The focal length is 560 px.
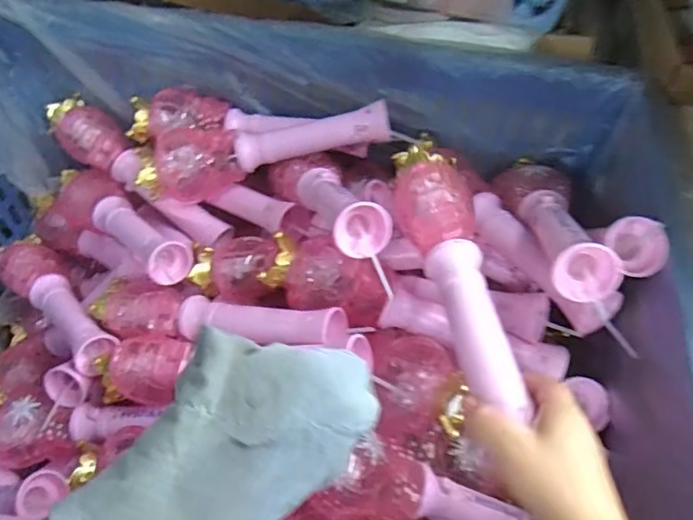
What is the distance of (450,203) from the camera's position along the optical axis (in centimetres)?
49.7

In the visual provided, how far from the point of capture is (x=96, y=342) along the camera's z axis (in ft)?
2.01

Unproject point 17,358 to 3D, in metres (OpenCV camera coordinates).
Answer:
(-0.440, 0.131, 0.732)

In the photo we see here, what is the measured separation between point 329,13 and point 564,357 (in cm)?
49.9

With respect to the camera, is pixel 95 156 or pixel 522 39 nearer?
pixel 522 39

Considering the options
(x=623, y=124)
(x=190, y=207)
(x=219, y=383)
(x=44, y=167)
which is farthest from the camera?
(x=44, y=167)

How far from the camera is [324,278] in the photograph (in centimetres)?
56.7

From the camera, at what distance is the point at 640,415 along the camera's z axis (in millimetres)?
491

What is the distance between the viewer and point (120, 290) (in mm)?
645

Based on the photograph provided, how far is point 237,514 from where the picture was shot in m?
0.33

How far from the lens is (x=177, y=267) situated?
0.62 m

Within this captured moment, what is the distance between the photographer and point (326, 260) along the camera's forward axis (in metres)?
0.57

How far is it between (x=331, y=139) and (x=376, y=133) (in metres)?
0.05

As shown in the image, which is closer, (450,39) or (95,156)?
(450,39)

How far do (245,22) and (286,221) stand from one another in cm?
23.7

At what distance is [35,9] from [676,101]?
28.33 inches

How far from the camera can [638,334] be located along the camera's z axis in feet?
1.68

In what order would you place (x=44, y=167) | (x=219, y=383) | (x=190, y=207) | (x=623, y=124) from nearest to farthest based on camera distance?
(x=219, y=383)
(x=623, y=124)
(x=190, y=207)
(x=44, y=167)

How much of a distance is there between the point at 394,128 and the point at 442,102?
6.3 cm

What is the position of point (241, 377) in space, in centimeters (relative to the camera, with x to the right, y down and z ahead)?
(-6.1, 6.8, 32.5)

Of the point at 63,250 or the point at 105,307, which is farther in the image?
the point at 63,250

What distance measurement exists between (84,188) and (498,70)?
0.55m

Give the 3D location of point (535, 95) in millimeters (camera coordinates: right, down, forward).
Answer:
(212, -186, 652)
